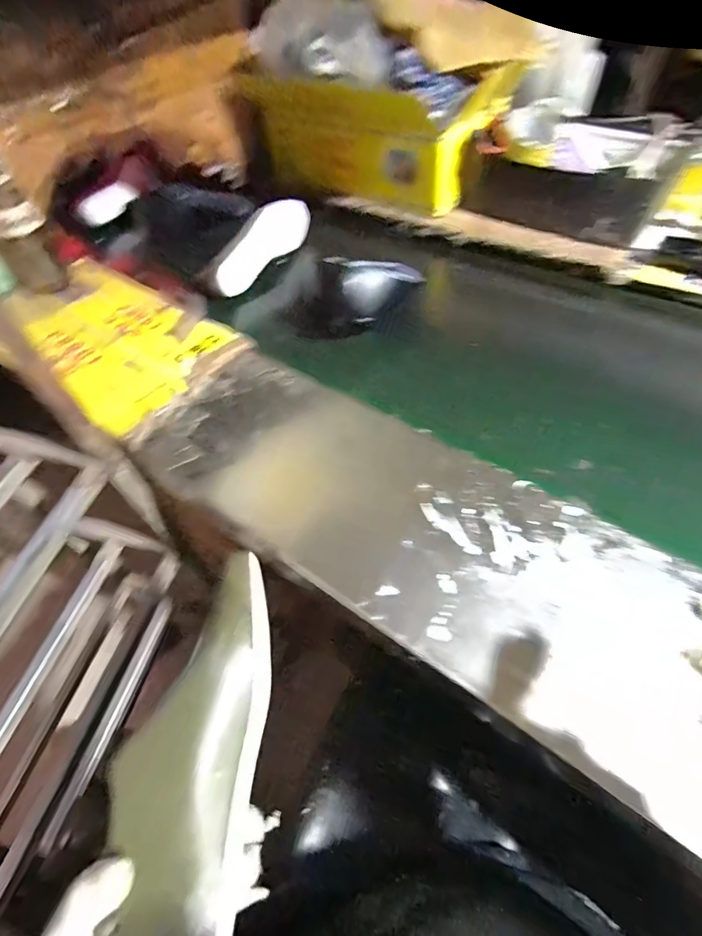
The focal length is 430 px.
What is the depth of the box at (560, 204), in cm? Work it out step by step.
Edges: (461, 172), (679, 172)
True size ≈ 38.8 cm
Size in pixels = 679 - 461 = 218 px
Distance from the camera = focal length * true size / size in pixels = 430 * 38.8 / 218 = 76.5 cm
